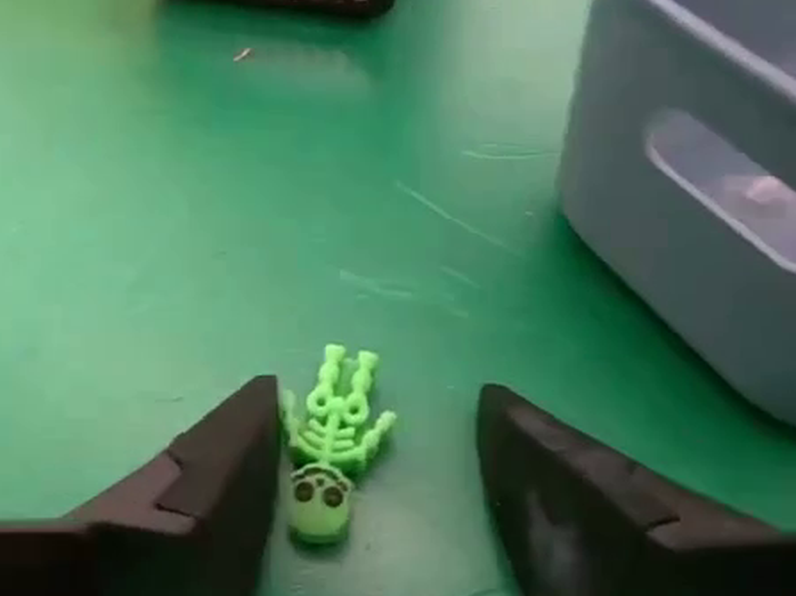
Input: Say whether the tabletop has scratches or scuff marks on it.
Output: Yes, the tabletop has some scratch marks on it.
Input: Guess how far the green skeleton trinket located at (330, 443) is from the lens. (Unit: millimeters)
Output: 97 mm, roughly.
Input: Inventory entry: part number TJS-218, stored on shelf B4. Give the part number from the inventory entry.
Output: TJS-218
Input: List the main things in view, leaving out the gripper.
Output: skeleton trinket, grey bin, green tabletop
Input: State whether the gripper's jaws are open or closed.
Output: open
